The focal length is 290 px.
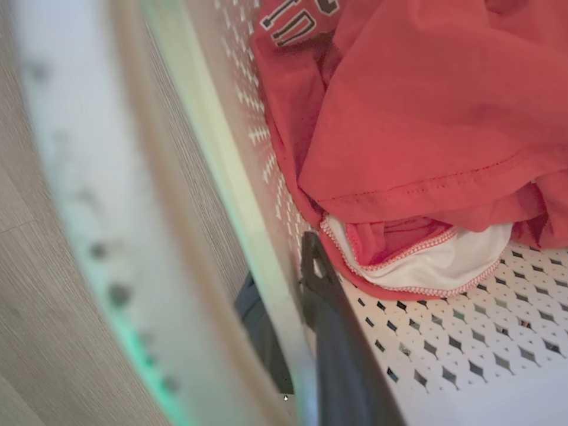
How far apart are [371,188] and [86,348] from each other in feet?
1.67

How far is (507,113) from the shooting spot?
0.10m

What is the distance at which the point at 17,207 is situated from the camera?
37.8cm

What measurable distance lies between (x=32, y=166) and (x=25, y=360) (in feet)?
0.99

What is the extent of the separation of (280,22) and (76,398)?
61.2 cm

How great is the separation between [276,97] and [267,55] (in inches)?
0.77

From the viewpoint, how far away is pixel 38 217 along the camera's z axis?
1.258 feet

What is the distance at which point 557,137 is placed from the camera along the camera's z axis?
0.11m

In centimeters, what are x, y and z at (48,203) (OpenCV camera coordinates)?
(-29.9, -1.3, 37.5)

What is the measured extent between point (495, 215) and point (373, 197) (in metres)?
0.07

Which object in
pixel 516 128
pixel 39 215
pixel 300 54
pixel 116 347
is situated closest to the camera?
pixel 516 128

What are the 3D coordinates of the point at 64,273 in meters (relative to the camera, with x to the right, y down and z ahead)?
(-0.303, 0.083, 0.409)

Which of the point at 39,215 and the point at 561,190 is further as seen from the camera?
the point at 39,215

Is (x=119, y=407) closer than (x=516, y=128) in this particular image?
No

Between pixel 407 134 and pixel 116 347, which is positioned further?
pixel 116 347

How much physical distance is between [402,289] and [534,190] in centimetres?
8.4

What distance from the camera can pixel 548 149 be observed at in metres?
0.12

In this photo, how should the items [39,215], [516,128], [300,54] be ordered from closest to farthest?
[516,128], [300,54], [39,215]

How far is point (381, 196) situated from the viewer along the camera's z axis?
13.6cm

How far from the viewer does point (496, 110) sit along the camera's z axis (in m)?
0.10

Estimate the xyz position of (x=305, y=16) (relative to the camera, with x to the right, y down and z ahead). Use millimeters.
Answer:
(9, -87, 123)

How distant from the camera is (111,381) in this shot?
0.47m

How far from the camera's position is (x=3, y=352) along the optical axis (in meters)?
0.44
